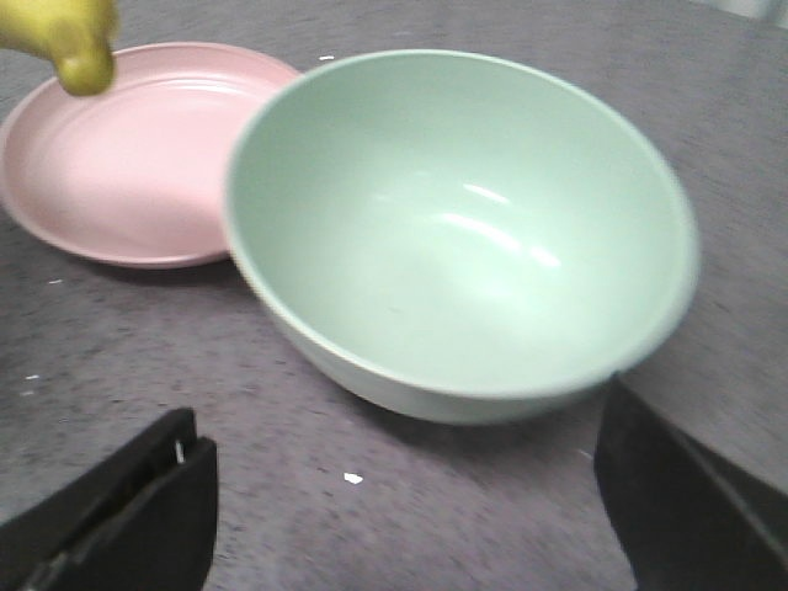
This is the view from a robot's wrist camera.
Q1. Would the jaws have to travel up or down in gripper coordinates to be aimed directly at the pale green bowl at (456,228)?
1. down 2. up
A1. 1

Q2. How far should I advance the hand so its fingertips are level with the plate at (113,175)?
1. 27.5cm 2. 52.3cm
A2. 1

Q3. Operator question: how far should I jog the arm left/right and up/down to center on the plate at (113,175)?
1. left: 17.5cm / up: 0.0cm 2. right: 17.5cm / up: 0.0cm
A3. 1

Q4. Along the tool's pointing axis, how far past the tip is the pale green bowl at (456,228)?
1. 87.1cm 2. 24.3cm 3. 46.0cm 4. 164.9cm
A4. 2

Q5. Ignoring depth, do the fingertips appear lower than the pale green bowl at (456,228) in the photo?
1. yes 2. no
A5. 1

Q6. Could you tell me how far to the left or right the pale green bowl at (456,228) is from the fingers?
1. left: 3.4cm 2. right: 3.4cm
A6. 2

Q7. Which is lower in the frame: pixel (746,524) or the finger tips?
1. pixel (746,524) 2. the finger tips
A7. 1

